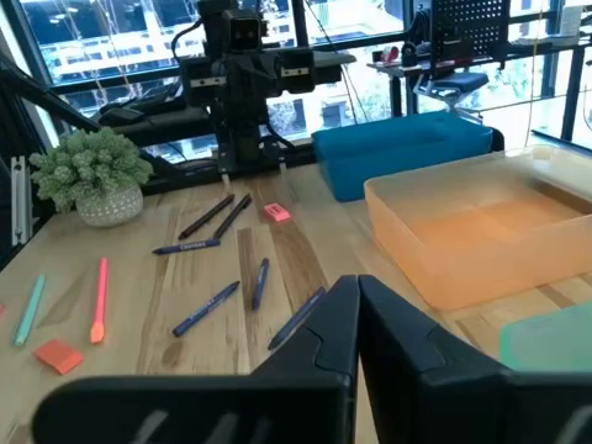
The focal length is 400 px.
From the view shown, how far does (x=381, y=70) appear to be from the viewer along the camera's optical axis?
2717 millimetres

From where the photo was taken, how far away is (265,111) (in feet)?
2.372

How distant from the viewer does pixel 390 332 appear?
0.072 metres

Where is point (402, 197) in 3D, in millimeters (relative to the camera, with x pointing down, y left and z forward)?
(-30, -133, 490)

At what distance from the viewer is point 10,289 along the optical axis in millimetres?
511

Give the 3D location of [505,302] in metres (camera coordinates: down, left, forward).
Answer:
(0.072, -0.188, 0.345)

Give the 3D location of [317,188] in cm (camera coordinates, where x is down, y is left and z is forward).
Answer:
(-5.6, -3.7, 66.4)

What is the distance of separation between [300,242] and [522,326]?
30.7 centimetres

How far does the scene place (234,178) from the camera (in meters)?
0.764

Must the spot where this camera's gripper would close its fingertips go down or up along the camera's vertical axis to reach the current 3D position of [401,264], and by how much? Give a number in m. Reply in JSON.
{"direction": "down", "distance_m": 0.025}

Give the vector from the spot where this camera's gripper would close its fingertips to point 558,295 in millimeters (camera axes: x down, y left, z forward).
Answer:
(47, -217, 233)

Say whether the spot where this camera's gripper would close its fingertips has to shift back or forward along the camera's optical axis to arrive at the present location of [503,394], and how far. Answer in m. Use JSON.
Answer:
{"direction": "back", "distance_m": 0.072}

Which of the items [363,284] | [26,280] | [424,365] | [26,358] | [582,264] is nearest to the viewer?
[424,365]

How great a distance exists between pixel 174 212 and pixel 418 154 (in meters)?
0.393

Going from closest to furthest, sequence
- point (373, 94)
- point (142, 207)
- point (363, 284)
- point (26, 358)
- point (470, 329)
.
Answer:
point (363, 284)
point (470, 329)
point (26, 358)
point (142, 207)
point (373, 94)

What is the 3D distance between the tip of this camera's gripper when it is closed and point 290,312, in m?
0.284

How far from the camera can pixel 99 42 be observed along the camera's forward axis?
3325mm

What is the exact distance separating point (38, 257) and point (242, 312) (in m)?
0.363

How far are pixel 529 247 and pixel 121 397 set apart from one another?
36.3 cm

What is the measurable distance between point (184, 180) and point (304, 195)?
249mm

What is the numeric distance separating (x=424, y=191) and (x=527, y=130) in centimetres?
350.3

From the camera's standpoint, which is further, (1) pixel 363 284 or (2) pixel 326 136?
(2) pixel 326 136

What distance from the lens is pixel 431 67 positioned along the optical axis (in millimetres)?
2373

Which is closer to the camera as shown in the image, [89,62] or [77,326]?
[77,326]

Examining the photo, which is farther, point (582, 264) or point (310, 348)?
point (582, 264)

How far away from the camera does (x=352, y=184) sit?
0.584m

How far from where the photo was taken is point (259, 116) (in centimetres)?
72.2
